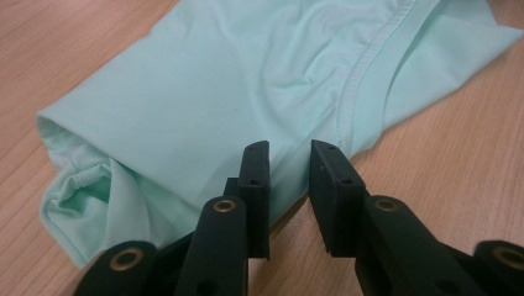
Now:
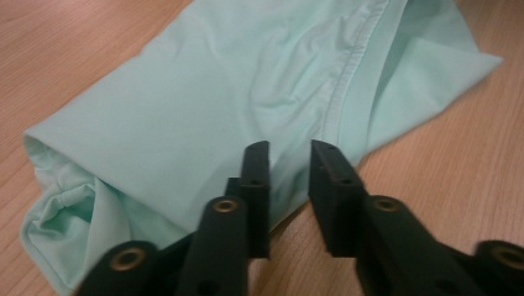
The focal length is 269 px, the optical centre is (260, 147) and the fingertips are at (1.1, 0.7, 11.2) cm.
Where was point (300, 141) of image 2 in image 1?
[314, 122]
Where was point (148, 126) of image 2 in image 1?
[159, 107]
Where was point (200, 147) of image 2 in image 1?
[212, 128]
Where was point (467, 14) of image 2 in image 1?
out of view
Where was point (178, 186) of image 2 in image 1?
[191, 168]
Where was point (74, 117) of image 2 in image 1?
[85, 99]
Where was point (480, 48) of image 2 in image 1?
[498, 22]
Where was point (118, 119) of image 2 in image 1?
[128, 100]
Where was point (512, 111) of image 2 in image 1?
out of view
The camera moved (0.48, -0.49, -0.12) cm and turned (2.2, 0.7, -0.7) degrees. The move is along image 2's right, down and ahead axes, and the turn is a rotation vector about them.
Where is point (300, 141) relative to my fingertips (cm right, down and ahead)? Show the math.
Same point in image 1: (314, 122)
Lens distortion: small
With the camera's turn undone = (314, 122) rotated by (-2.2, -0.7, 0.7) degrees = (311, 133)
Disparity in x = 311 - 300 = 11 px
Pixels from centre = 311 - 260 = 51 px
Depth = (focal length × move right - pixels from centre × move ahead) / disparity = (269 × 0.48 - 51 × (-0.12)) / 11 = (129.12 - (-6.12)) / 11 = 135.24 / 11 = 12.3 cm
Right of the camera = (x - centre x) × depth / focal length = (300 - 260) × 12.3 / 269 = 1.8 cm
Down from the camera = (y - centre y) × depth / focal length = (141 - 147) × 12.3 / 269 = -0.3 cm
From the fingertips = (right, down, depth) - fingertips = (1.8, -0.3, 12.3) - (1.1, 0.7, 11.2) = (0.7, -1.0, 1.1) cm
Would closing now pinch that exact spot? maybe
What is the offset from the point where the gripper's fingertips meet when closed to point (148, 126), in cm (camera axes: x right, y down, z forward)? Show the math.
Same point in image 1: (159, 107)
Lens distortion: small
With the camera's turn undone = (159, 107) rotated by (-2.2, -0.7, 0.7) degrees = (156, 116)
Disparity in y = 116 - 126 = -10 px
Pixels from centre = 116 - 147 = -31 px
Depth = (focal length × move down - pixels from centre × move ahead) / disparity = (269 × (-0.49) - (-31) × (-0.12)) / (-10) = (-131.81 - 3.72) / (-10) = -135.53 / (-10) = 13.6 cm
Right of the camera = (x - centre x) × depth / focal length = (148 - 260) × 13.6 / 269 = -5.7 cm
Down from the camera = (y - centre y) × depth / focal length = (126 - 147) × 13.6 / 269 = -1.1 cm
From the fingertips = (right, down, depth) - fingertips = (-5.7, -1.1, 13.6) - (1.1, 0.7, 11.2) = (-6.8, -1.8, 2.4) cm
Would closing now pinch that exact spot? no
